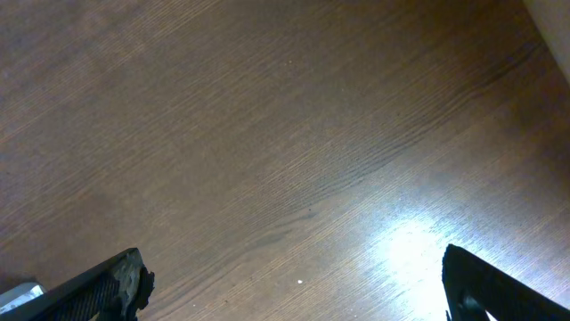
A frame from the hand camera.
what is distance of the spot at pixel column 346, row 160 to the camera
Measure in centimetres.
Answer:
35.5 cm
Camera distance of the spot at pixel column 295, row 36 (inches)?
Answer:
13.7 in
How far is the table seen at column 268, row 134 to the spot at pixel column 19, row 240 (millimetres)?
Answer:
310 mm
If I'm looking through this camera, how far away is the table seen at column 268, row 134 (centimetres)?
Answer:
34.7 cm
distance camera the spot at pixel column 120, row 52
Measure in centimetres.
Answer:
33.2 cm
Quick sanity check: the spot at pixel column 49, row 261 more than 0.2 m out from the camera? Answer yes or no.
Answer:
Yes
